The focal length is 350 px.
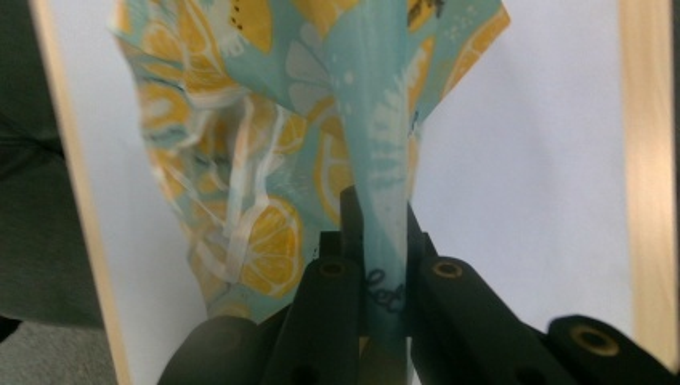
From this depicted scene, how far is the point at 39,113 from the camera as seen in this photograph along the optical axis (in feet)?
1.386

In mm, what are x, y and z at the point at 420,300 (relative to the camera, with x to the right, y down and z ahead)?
(17, 23, 74)

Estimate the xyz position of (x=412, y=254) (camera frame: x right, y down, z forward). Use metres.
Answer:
(0.018, 0.014, 0.083)

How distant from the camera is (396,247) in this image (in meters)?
0.078

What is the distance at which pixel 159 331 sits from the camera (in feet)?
1.064

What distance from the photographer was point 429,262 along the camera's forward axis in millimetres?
76

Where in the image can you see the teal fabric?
(377,199)

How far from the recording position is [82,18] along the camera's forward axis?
291 millimetres

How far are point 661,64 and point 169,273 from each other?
1.692 feet

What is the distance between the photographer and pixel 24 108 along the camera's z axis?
0.413 metres

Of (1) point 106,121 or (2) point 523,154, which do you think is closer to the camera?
(1) point 106,121

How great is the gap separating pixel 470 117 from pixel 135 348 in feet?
1.253

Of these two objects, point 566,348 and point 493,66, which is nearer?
point 566,348

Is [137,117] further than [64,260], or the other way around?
[64,260]

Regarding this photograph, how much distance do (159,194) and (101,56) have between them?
4.97 inches

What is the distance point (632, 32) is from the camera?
331 mm

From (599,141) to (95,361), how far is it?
1.271 metres

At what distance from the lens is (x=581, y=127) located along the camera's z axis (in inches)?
13.08
